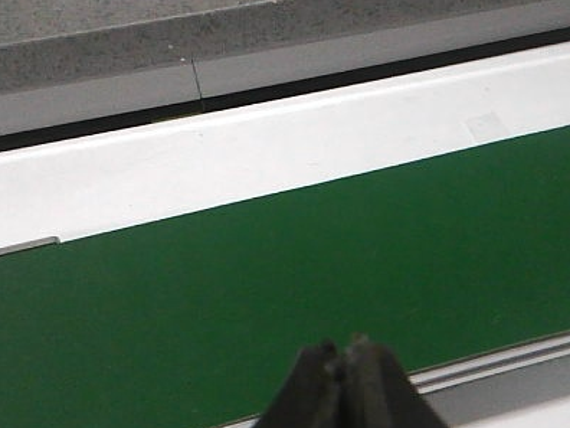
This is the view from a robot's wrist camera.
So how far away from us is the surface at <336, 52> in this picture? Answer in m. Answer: 0.614
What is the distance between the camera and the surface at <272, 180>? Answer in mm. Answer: 558
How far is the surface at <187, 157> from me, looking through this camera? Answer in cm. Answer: 58.7
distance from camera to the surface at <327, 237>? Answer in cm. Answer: 41.9
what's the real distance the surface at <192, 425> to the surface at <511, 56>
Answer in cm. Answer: 45.3
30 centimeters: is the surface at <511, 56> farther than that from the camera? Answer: Yep
